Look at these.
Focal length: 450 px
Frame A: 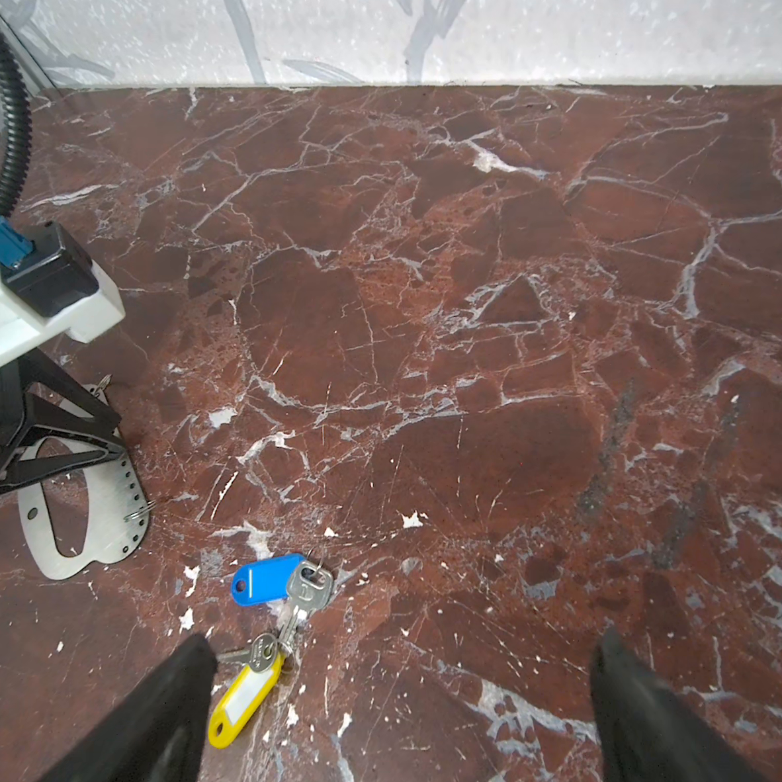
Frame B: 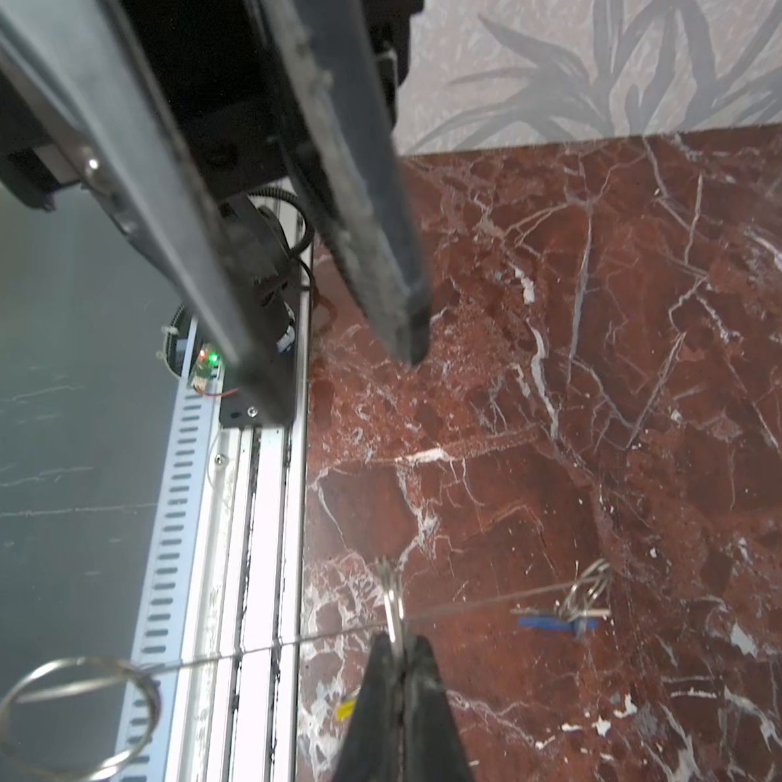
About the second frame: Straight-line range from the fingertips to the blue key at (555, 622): 303 millimetres.
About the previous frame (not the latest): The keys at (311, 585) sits 172 millimetres from the gripper's fingertips.
